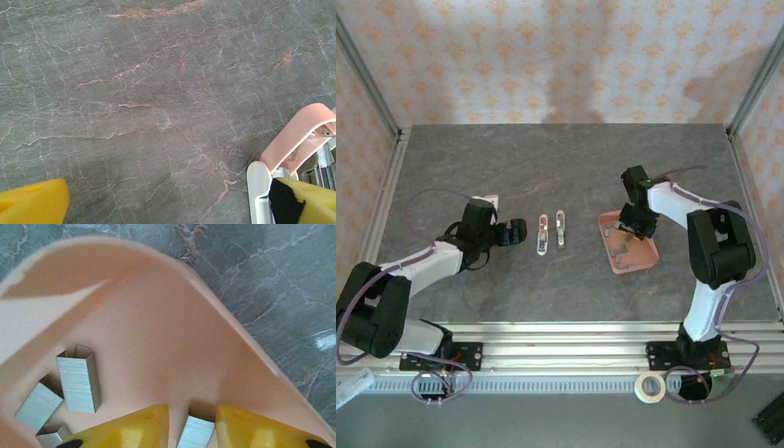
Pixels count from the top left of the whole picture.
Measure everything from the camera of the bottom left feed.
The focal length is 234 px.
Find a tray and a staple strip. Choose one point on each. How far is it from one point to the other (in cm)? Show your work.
Tray: pixel (179, 329), depth ≈ 8.6 cm
Staple strip: pixel (195, 438), depth ≈ 9.7 cm
Offset in the image plane ≈ 4.6 cm
Depth offset = 9.7 − 8.6 = 1.1 cm
Straight-line distance = √(offset in the image plane² + depth offset²) = √(4.6² + 1.1²) = 4.7 cm
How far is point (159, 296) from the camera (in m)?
0.08
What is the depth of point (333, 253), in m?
0.07
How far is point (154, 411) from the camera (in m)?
0.08
